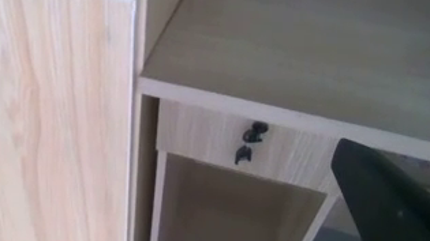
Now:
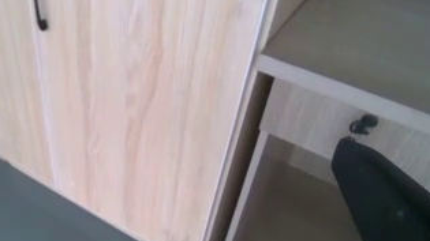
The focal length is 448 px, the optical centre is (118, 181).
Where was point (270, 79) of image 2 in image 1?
[156, 100]
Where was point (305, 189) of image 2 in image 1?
[216, 185]
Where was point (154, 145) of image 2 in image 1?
[54, 180]
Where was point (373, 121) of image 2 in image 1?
[263, 129]
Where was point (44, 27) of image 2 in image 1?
out of view
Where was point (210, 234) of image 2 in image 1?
out of view
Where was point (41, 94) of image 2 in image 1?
out of view
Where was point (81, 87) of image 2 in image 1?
out of view
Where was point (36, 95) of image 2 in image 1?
out of view
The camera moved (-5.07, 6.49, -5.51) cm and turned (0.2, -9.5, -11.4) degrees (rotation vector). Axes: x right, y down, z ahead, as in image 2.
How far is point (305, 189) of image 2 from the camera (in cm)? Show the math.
Match in image 1: (216, 185)
Lens distortion: small
With the camera's turn undone = (216, 185) rotated by (-0.2, 9.5, 11.4) degrees = (294, 215)
Parallax in y = 215 - 189 = 26 px
Pixels from centre = 215 - 181 = 34 px
Depth = (focal length * move down - pixels from centre * move ahead) / parallax = (448 * 6.49 - 34 * (-5.51)) / 26 = (2907.52 - (-187.34)) / 26 = 3094.86 / 26 = 119.0 cm
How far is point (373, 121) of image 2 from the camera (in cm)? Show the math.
Match in image 1: (263, 129)
Lens distortion: small
With the camera's turn undone = (263, 129) rotated by (-0.2, 9.5, 11.4) degrees = (358, 166)
Parallax in y = 166 - 121 = 45 px
Pixels from centre = 166 - 181 = -15 px
Depth = (focal length * move down - pixels from centre * move ahead) / parallax = (448 * 6.49 - (-15) * (-5.51)) / 45 = (2907.52 - 82.65) / 45 = 2824.87 / 45 = 62.8 cm
